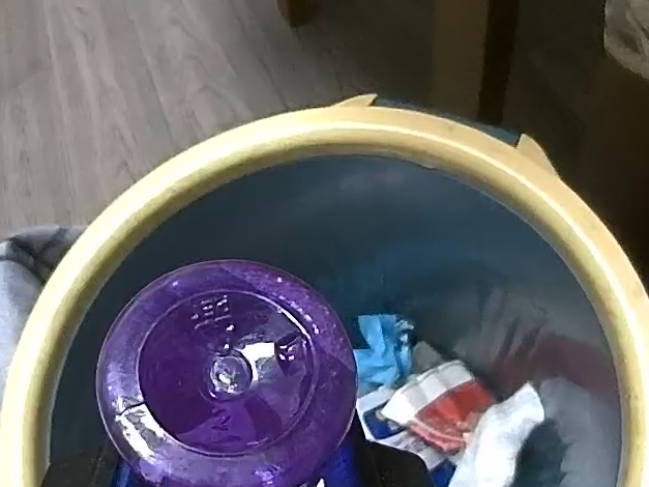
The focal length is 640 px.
> From this photo, how wide is the purple bottle at column 224, row 377 in cm? Format: JSON
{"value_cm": 4.1}
> Can you tell how far the purple bottle at column 224, row 377 is from the camera in cm? Format: JSON
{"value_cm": 9.9}
> Estimate the camera's range to the trash bin at column 413, row 213. Give it in cm. Format: JSON
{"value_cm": 28.6}
> What is the distance between the purple bottle at column 224, row 377 and the trash bin at column 413, row 213, measured point to point in cm? Format: JSON
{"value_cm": 20.7}
